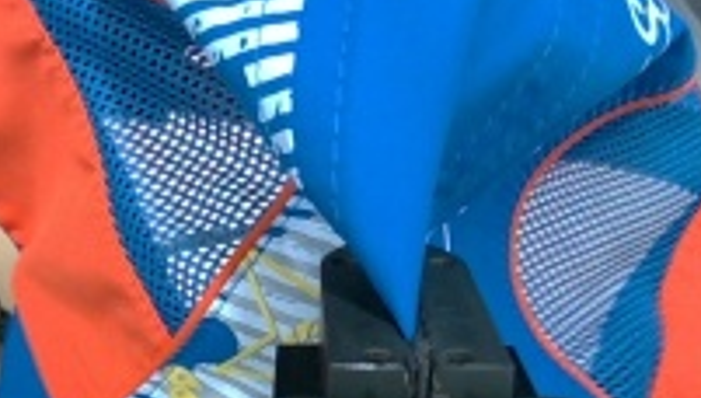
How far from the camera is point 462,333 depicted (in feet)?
0.286

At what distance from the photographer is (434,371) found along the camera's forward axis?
0.264ft

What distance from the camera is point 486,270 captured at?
0.137 m

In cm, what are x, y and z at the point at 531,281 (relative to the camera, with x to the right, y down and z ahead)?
(3.3, 1.5, 13.9)

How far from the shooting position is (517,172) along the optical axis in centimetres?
13.9

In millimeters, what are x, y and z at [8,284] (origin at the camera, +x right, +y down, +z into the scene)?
(-182, 46, 394)

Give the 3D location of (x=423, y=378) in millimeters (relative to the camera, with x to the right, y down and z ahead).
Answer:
(8, 20, 83)

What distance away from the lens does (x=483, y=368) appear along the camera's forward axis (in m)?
0.080

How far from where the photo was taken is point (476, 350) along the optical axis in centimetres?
8.3

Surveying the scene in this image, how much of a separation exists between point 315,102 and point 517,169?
0.054 meters

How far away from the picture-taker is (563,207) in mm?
142

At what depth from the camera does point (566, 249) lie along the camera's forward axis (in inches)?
5.60

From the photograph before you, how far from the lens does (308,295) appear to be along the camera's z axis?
130mm
